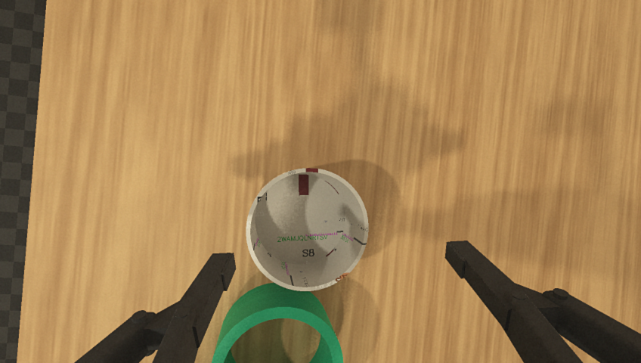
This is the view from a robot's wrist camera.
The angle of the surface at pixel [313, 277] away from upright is 1 deg.
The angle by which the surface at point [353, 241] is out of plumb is 1 deg.
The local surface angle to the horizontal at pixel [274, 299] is 90 deg.
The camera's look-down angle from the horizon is 80 deg.
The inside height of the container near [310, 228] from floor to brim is 4.7 centimetres.
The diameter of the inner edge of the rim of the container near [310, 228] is 7.9 centimetres.
